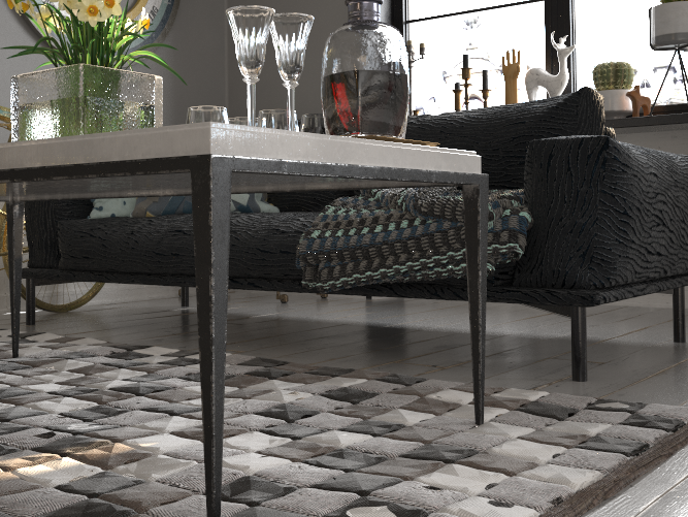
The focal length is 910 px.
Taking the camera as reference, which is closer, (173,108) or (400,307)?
(400,307)

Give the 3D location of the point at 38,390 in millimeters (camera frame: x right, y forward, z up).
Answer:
(-675, 2011, -291)

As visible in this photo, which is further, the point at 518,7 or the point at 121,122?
the point at 518,7

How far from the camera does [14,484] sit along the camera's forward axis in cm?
128

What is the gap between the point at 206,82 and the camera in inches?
193

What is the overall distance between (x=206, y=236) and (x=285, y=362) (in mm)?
1308

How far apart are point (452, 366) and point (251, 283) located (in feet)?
2.18

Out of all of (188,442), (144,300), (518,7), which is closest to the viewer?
(188,442)

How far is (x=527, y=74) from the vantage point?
4.07 m

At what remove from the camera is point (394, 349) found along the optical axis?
108 inches

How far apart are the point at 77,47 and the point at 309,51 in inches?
121

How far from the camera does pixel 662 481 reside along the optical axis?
1380 millimetres

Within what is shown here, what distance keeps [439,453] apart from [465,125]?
1.68 meters

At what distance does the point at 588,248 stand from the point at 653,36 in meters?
1.81

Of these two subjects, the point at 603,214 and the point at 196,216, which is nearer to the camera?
the point at 196,216

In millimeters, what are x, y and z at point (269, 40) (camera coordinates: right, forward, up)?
(-400, 4848, 1174)

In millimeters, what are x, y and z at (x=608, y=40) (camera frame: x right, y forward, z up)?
(10120, 35028, 8356)

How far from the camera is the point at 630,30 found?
113 ft

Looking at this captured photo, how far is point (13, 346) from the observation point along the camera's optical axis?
2510mm

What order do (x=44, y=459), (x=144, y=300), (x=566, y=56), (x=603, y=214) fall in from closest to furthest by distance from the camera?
(x=44, y=459), (x=603, y=214), (x=566, y=56), (x=144, y=300)

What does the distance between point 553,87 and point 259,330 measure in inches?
69.1

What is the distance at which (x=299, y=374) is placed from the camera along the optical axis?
2212 mm

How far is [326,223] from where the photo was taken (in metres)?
2.57
